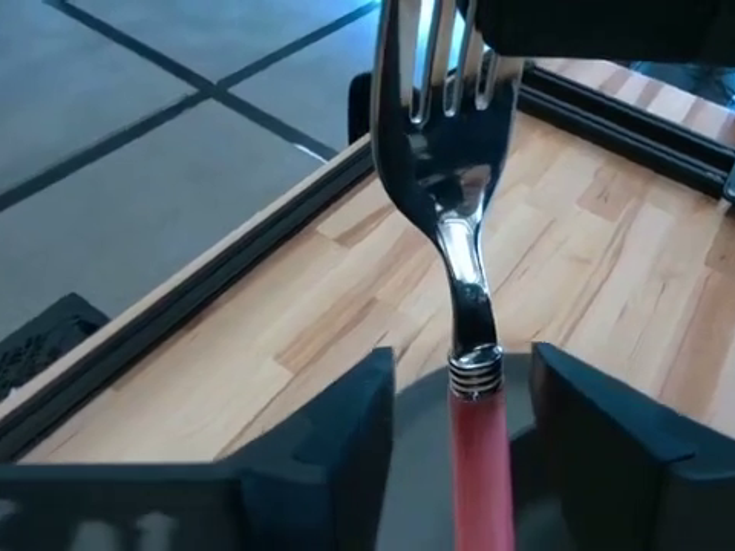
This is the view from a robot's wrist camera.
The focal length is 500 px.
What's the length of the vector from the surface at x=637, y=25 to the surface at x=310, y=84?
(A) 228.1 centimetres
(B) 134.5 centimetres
A
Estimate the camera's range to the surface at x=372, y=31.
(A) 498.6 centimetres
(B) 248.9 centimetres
B
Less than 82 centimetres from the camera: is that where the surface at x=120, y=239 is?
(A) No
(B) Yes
A
